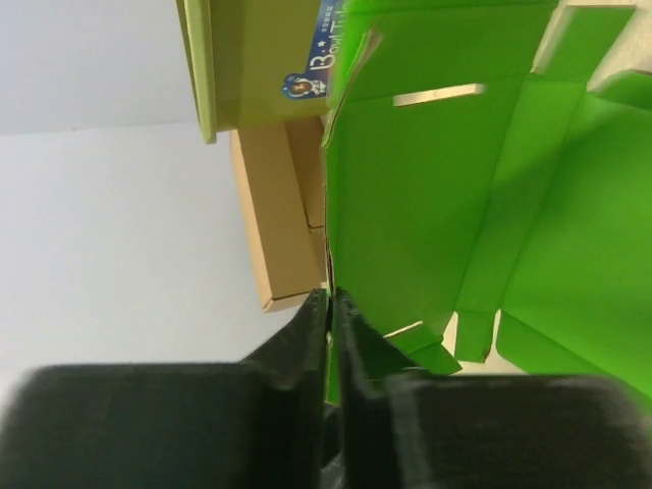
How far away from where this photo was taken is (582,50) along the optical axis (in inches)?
6.20

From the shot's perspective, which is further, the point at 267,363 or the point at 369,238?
the point at 369,238

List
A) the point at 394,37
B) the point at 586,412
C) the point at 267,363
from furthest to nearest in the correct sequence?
the point at 394,37 → the point at 267,363 → the point at 586,412

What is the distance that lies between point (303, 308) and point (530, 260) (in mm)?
139

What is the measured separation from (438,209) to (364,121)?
6.2 centimetres

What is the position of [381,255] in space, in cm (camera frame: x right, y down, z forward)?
(2.1, 0.2, 17.5)

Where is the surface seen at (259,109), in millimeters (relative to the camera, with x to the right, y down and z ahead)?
(-58, -109, 309)

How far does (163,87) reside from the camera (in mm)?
677

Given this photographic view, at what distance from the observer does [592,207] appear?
0.175 m

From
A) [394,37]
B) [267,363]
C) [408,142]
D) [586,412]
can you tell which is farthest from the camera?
[408,142]

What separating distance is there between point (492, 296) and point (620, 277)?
0.207 ft

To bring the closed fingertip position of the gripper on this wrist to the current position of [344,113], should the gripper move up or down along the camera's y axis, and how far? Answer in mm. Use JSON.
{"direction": "up", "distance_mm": 64}

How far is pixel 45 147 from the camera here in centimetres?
71.1

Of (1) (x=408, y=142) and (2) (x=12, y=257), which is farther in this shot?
(2) (x=12, y=257)

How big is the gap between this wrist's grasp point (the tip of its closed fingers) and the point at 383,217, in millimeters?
42

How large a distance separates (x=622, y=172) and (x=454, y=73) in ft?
0.280

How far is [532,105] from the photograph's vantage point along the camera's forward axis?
172mm

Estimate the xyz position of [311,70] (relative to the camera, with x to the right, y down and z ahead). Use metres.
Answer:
(-0.016, -0.128, 0.284)

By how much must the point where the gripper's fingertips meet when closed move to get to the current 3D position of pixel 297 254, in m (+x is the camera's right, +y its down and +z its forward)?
(-0.041, -0.014, 0.324)

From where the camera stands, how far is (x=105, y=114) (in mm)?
708

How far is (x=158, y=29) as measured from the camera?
22.01 inches

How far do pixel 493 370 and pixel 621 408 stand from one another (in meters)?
0.218

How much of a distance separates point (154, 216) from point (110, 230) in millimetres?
77

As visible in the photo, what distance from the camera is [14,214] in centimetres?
67.4

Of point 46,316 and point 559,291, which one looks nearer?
point 559,291

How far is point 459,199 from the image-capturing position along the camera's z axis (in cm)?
18.6

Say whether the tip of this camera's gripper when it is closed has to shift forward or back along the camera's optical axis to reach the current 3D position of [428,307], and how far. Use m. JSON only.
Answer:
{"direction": "forward", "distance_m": 0.062}
